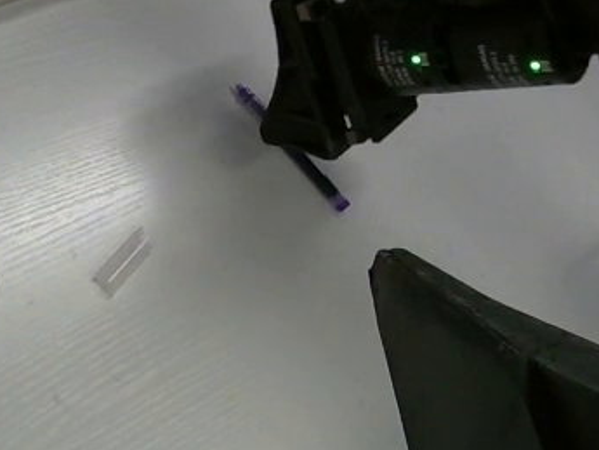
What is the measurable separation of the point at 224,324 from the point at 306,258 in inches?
3.08

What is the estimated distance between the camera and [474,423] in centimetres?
10.0

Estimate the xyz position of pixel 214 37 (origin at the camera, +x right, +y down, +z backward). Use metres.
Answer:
(-0.062, -0.137, -0.488)

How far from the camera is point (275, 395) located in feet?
1.360

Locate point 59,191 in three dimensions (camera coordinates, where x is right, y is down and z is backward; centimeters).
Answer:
(-14.2, -1.9, -38.8)

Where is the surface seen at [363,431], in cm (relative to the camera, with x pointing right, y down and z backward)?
(3.8, 12.7, -43.6)

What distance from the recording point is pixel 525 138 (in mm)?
619

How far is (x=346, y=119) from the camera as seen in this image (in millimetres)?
401

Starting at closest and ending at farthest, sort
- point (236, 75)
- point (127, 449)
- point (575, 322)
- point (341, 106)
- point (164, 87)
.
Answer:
point (127, 449) < point (341, 106) < point (164, 87) < point (236, 75) < point (575, 322)

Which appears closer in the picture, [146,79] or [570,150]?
[146,79]

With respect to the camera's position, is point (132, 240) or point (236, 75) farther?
point (236, 75)

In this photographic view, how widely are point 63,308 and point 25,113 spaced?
0.402ft

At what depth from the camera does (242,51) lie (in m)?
0.497

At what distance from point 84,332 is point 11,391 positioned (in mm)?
49

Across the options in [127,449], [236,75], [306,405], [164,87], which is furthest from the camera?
[236,75]

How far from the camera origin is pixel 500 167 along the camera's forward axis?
0.589 m

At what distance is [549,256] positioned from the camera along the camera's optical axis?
577mm

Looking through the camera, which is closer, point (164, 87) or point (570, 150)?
point (164, 87)

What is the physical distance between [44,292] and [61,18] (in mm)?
188

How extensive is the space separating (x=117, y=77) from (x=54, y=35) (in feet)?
0.160

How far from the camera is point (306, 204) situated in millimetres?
476

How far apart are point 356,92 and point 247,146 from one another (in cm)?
11.3

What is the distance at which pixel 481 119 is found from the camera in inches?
23.61
